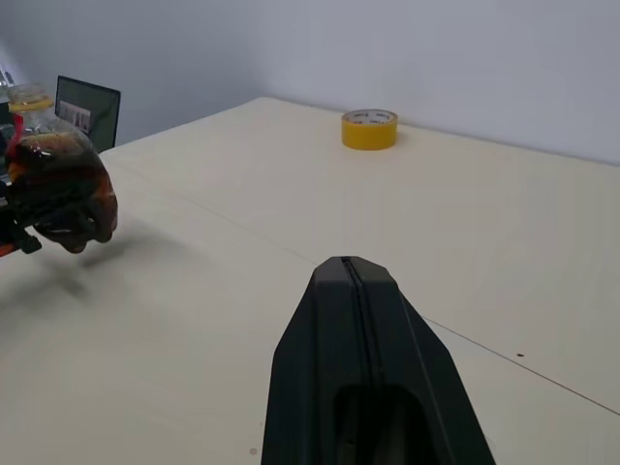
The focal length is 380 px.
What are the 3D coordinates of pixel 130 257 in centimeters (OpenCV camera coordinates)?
(-17.1, 2.4, 37.2)

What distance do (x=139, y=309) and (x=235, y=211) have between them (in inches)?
6.42

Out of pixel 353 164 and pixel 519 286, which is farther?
pixel 353 164

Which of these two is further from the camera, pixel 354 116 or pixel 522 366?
pixel 354 116

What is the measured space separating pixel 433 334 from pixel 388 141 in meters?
0.523

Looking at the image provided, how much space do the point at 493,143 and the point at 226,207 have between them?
39.3cm

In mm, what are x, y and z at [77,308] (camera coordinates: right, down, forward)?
(-190, 63, 316)

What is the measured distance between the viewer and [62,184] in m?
0.312

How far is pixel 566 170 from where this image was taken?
46.8 centimetres

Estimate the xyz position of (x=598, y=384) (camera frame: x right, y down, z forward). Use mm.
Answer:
(182, 94, 234)

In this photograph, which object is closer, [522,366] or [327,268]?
[327,268]

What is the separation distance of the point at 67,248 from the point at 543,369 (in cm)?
39.3

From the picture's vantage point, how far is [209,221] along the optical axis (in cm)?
42.2

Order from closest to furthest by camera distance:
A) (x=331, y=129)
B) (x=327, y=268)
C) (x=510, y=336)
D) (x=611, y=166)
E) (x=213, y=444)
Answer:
1. (x=327, y=268)
2. (x=213, y=444)
3. (x=510, y=336)
4. (x=611, y=166)
5. (x=331, y=129)

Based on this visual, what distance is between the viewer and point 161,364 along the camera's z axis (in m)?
0.264

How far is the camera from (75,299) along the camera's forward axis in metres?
0.325

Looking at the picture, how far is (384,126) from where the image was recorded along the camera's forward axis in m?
0.543

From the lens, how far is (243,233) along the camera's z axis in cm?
39.8

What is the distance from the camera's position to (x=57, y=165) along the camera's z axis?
1.005 feet

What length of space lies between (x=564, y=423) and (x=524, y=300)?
0.333 ft

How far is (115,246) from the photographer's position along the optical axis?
1.272 feet

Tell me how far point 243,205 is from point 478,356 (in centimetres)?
29.1

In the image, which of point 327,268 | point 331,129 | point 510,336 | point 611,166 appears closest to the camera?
point 327,268
